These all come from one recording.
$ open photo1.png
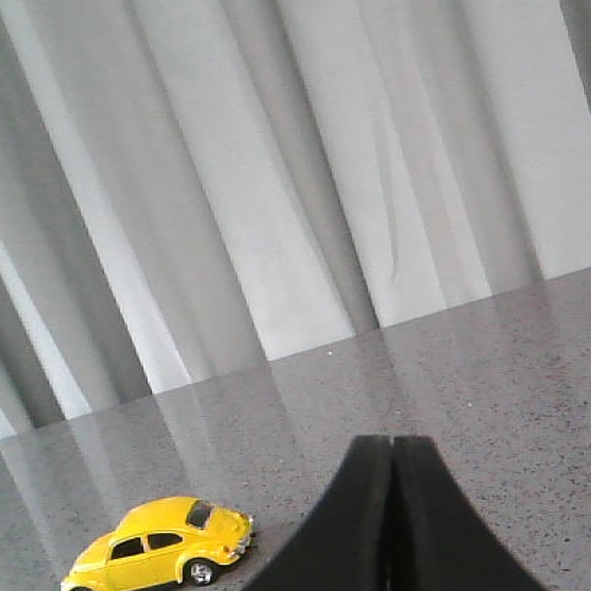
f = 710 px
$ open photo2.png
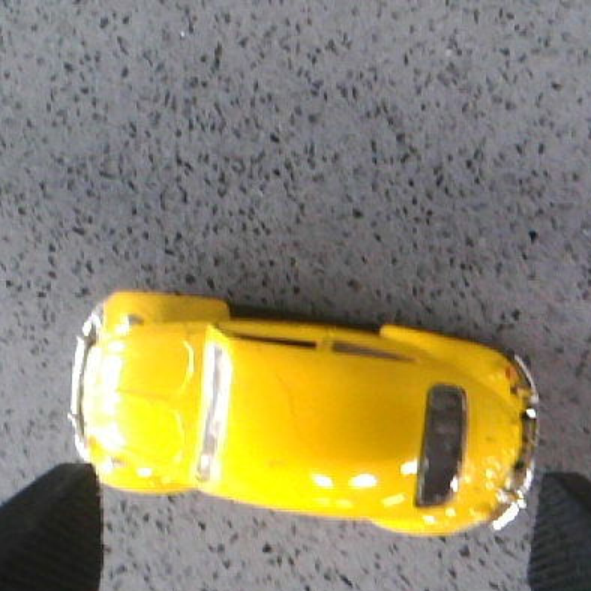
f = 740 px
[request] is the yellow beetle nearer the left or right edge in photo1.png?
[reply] left
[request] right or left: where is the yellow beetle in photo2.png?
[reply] right
